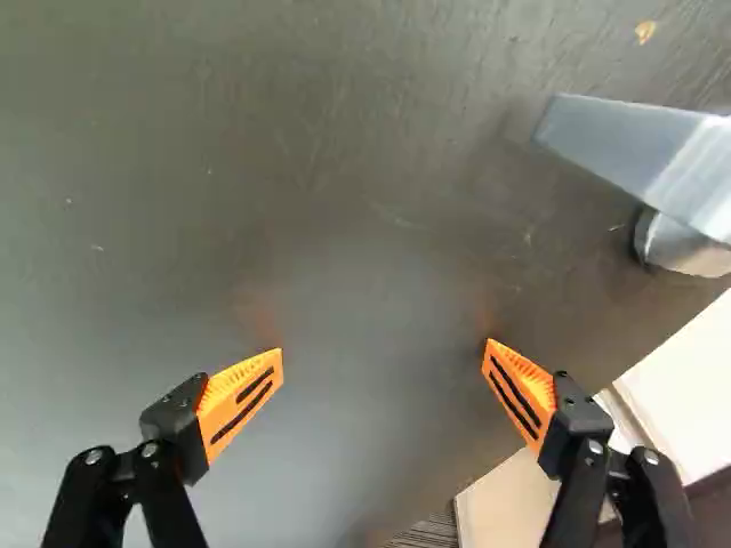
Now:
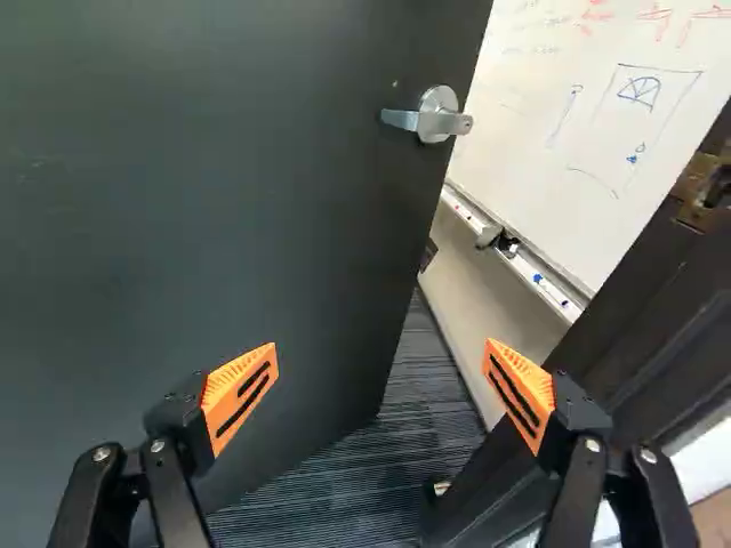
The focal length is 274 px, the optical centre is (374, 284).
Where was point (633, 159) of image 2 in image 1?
out of view
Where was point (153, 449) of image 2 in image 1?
on the gripper
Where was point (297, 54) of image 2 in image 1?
out of view
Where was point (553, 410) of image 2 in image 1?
on the gripper
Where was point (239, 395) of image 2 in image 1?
on the gripper
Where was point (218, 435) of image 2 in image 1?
on the gripper
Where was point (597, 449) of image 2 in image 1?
on the gripper
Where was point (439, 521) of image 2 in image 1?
out of view
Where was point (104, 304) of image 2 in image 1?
out of view
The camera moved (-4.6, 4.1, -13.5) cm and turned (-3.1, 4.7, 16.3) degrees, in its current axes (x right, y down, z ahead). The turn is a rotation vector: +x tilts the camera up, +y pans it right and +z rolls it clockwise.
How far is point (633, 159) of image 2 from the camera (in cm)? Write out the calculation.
Match in image 1: out of view, so can't triangulate
Depth ≈ 54.9 cm
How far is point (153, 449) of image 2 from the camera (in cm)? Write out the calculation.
Match in image 1: it moves with the camera, so can't triangulate
Depth ≈ 10.0 cm
